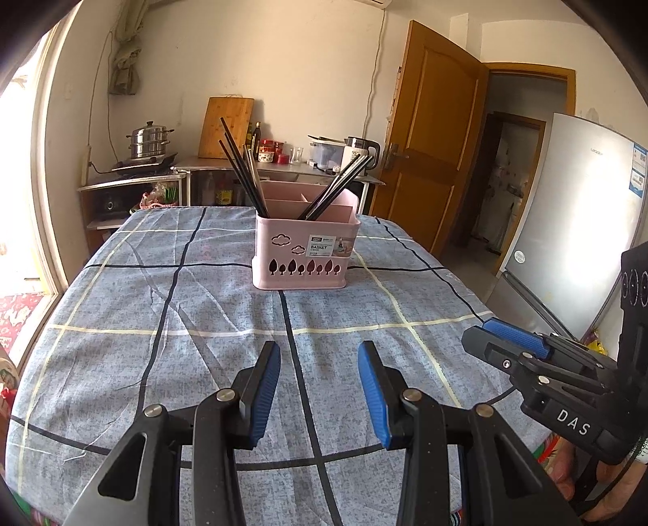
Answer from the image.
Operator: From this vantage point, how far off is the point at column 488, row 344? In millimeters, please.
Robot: 126
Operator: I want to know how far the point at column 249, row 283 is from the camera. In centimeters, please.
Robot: 36.7
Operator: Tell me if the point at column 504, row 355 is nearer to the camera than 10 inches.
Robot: yes
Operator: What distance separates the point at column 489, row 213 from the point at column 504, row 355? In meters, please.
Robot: 3.812
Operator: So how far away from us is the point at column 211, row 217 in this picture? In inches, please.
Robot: 21.8
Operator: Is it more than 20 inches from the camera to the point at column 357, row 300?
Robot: no
